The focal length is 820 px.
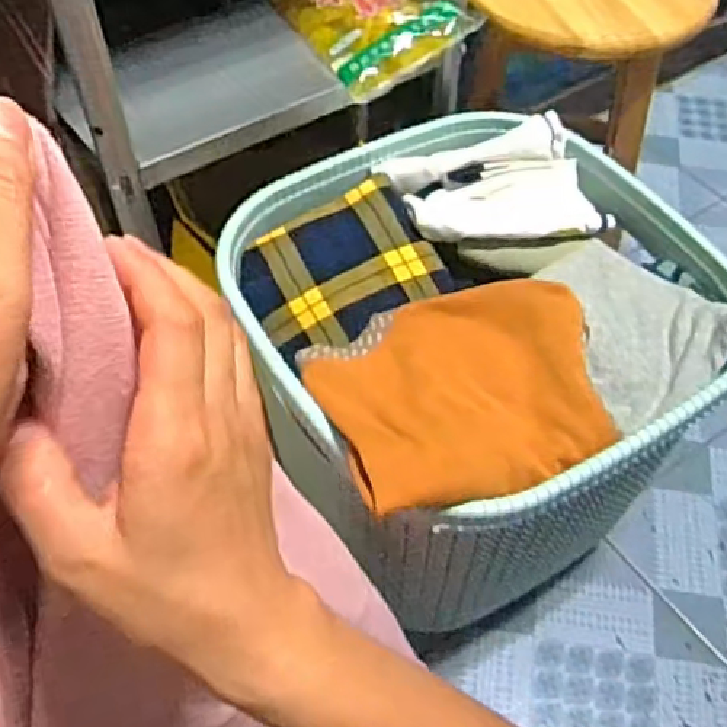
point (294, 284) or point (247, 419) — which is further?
point (294, 284)

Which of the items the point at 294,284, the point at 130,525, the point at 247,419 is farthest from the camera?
the point at 294,284

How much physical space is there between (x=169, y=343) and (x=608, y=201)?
25.86 inches

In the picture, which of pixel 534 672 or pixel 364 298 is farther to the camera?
pixel 534 672

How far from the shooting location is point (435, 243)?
2.490ft

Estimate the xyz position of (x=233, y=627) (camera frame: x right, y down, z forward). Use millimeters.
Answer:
(-43, 88, 271)

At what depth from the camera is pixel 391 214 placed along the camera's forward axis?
757 mm

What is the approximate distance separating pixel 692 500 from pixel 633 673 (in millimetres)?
230

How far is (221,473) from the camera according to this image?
0.889ft

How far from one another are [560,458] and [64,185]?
463 mm

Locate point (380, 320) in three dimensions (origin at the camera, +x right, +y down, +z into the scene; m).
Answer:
(0.014, -0.037, 0.702)

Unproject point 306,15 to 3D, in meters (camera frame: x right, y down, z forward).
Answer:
(-0.056, -0.339, 0.810)

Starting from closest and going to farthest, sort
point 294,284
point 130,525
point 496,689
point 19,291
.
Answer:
point 19,291 < point 130,525 < point 294,284 < point 496,689

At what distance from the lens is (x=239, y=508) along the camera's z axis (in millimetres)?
280

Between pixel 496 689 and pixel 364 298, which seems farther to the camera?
pixel 496 689

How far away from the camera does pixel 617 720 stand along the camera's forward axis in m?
0.844

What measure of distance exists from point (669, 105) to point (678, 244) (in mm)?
767

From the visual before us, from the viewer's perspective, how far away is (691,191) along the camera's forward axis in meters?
1.305

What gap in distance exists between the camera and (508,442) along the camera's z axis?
2.029ft

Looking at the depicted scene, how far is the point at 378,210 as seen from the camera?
75.9cm

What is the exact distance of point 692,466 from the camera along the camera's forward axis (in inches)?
40.06

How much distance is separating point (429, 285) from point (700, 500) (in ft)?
1.617

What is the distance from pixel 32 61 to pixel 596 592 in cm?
77.3
